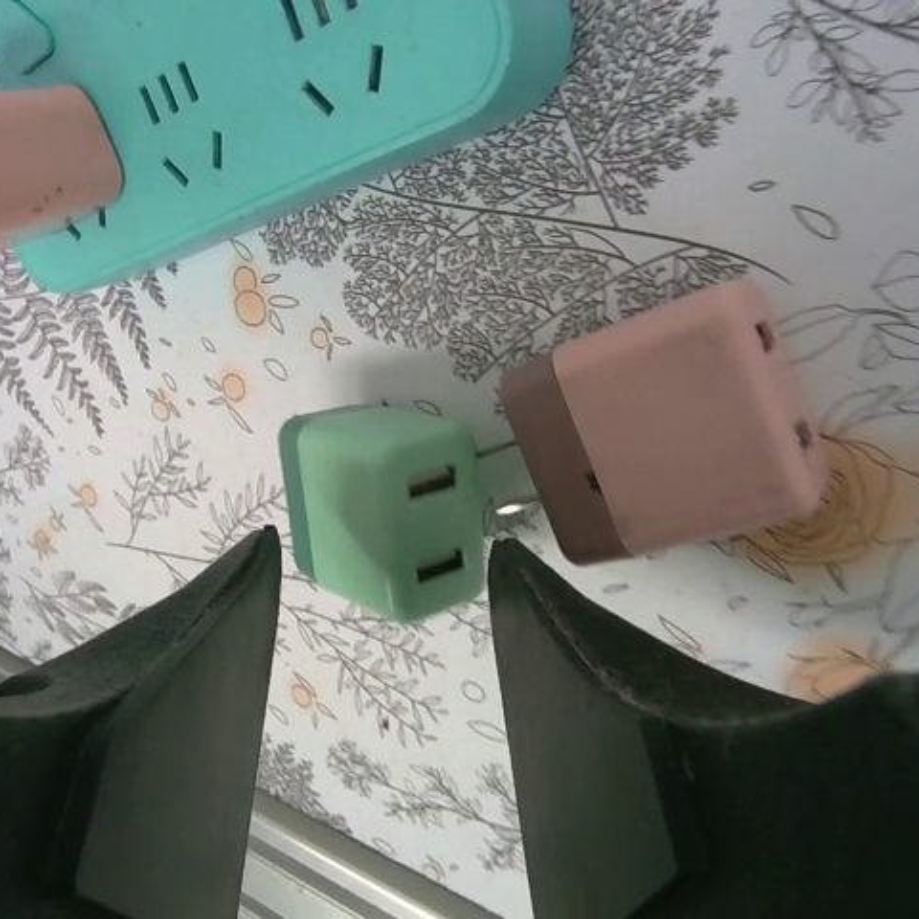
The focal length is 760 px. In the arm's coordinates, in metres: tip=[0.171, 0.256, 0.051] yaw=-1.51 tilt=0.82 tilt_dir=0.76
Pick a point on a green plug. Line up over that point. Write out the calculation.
Green plug: at (385, 508)
Going straight down, the gripper lands at: (394, 547)
Offset right in the image ≈ -0.002 m
Offset up in the image ≈ 0.007 m
Image right, in the arm's axes = (cos(yaw), sin(yaw)) = (cos(-1.51), sin(-1.51)) = (0.061, -0.998)
Image up, in the arm's axes = (-sin(yaw), cos(yaw)) = (0.998, 0.061)
Move = offset right · image right + offset up · image up = -0.002 · (0.061, -0.998) + 0.007 · (0.998, 0.061) = (0.007, 0.002) m
New position = tip + move = (0.171, 0.256) + (0.007, 0.002) = (0.178, 0.258) m
Distance to move = √(0.007² + 0.002²) = 0.007 m
Lined up before the move (within 0.02 m)? 0.007 < 0.02, so yes
